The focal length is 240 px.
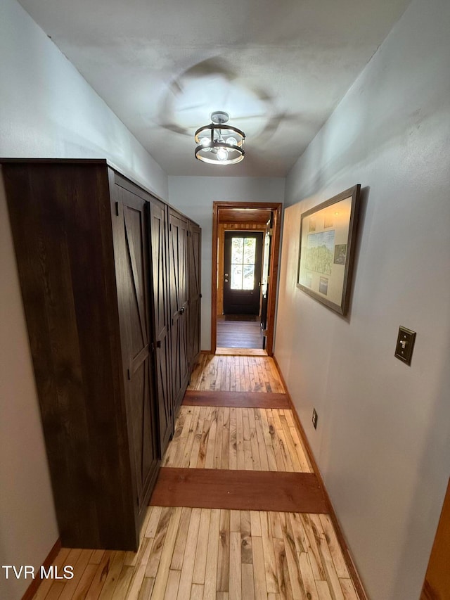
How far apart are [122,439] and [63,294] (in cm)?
73

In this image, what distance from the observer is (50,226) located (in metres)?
0.95

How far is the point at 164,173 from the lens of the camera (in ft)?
10.1

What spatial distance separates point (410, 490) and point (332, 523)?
86cm

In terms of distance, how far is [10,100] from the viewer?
3.04ft

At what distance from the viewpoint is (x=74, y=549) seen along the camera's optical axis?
1.26 meters

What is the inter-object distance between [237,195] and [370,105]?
2.20 metres

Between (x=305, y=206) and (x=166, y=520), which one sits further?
(x=305, y=206)

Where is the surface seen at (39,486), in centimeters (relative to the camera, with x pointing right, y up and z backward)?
(-87, -87, -111)

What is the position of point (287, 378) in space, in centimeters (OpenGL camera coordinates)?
(70, -88, -267)

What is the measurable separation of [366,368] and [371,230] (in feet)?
2.17

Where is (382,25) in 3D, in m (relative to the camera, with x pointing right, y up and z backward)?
(0.68, 1.19, -1.04)

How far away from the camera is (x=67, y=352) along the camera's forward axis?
105cm

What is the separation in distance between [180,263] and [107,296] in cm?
116

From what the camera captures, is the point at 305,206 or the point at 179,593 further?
the point at 305,206

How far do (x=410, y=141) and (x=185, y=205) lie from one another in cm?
283

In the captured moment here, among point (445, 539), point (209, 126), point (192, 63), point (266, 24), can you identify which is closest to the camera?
point (445, 539)

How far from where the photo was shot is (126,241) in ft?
3.51

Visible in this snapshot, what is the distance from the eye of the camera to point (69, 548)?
1.26 meters

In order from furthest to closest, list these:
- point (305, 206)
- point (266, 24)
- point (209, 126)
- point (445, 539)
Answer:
1. point (305, 206)
2. point (209, 126)
3. point (266, 24)
4. point (445, 539)

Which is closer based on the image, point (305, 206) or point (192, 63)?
point (192, 63)

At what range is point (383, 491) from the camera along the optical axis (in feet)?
3.23

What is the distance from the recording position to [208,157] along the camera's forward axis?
2.08 m
